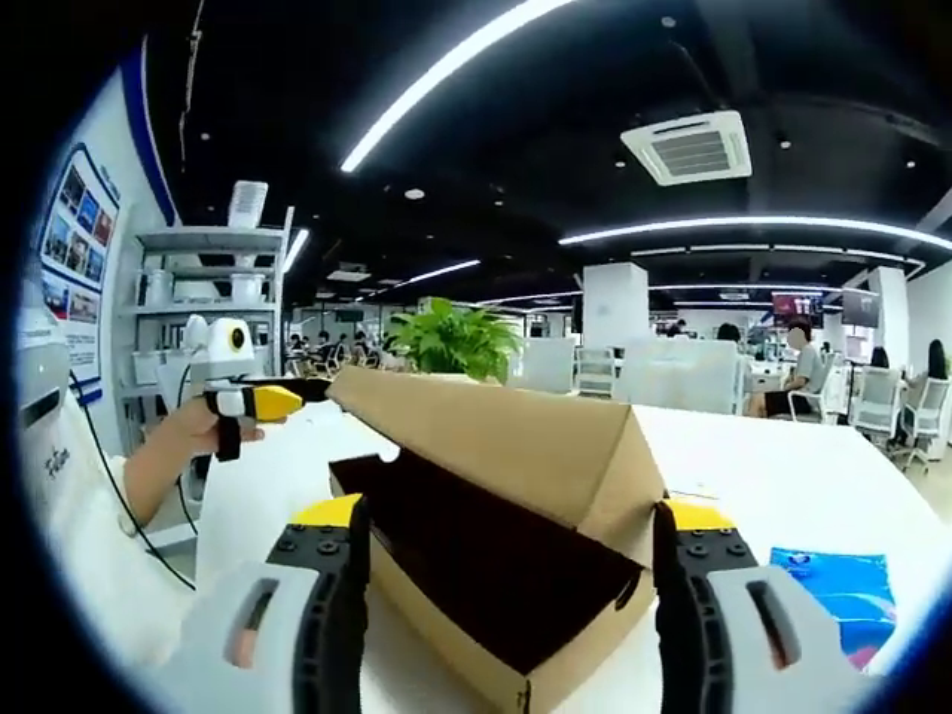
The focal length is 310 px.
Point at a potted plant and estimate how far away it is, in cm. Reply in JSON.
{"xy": [448, 341], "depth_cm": 80.7}
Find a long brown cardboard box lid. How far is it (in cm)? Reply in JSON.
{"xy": [563, 457], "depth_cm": 7.7}
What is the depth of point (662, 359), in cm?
107.1
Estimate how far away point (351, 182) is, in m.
2.706
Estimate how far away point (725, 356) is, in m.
0.893
